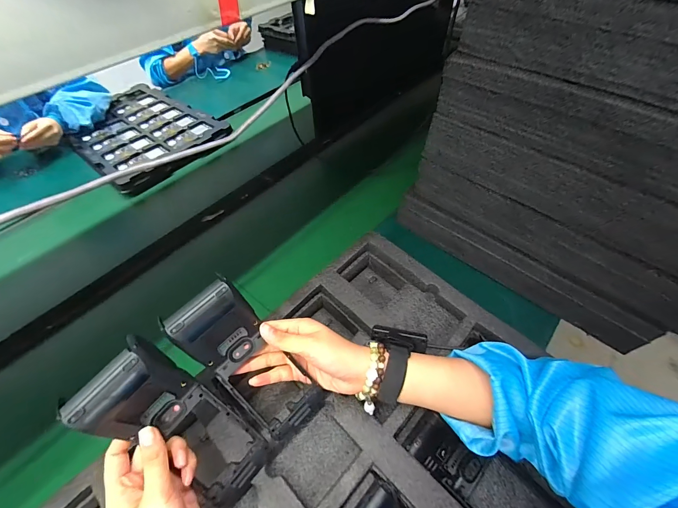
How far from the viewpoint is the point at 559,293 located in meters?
0.497

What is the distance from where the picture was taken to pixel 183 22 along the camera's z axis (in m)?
0.210

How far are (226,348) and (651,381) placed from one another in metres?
1.512

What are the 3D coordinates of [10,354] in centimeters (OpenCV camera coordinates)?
(-56.8, 17.5, 54.1)

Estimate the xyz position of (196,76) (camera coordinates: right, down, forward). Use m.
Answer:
(-0.514, -0.640, 1.130)

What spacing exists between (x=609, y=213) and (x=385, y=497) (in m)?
0.452

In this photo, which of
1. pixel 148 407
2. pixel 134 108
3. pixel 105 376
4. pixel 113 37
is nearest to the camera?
pixel 113 37

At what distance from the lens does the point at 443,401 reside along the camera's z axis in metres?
0.357

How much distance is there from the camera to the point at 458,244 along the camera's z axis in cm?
58.1

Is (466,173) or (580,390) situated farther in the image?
(466,173)

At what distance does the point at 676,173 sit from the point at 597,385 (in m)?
0.257

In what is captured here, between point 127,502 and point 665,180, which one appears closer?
point 127,502

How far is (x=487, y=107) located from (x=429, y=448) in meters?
0.462

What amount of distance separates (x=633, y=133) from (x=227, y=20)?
0.427 meters

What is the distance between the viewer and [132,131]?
2.980 ft

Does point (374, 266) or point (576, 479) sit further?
point (374, 266)

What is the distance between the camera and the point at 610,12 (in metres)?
0.314

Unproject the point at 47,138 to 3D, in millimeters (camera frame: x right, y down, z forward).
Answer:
(-772, -306, 830)

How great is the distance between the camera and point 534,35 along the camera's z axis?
0.367 meters

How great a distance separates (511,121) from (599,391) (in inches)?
13.04

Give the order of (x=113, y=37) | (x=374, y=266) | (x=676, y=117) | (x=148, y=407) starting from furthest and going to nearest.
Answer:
(x=374, y=266), (x=676, y=117), (x=148, y=407), (x=113, y=37)

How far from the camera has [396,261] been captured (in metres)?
0.511

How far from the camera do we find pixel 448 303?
473mm
